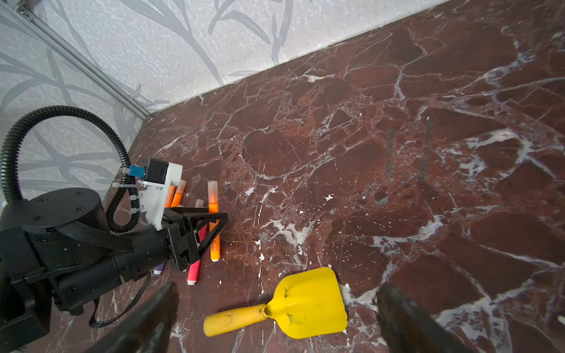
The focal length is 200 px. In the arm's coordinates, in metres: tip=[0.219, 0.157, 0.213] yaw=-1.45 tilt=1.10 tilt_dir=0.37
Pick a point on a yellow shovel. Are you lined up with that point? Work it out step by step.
Yellow shovel: pixel (305, 299)
Going straight down, the gripper lands at: (342, 305)
Offset right in the image ≈ -0.042 m
Offset up in the image ≈ 0.006 m
Image right, in the arm's axes = (cos(yaw), sin(yaw)) = (cos(-1.45), sin(-1.45)) = (0.121, -0.993)
Image up, in the arm's axes = (-sin(yaw), cos(yaw)) = (0.993, 0.121)
Move = offset right × image right + offset up × image up = -0.042 × (0.121, -0.993) + 0.006 × (0.993, 0.121) = (0.001, 0.042) m
Target = tip + move = (0.219, 0.157) + (0.001, 0.042) = (0.220, 0.199) m
Length of the move = √(0.001² + 0.042²) = 0.042 m
Lined up (within 0.02 m)? 0.042 ≥ 0.02, so no
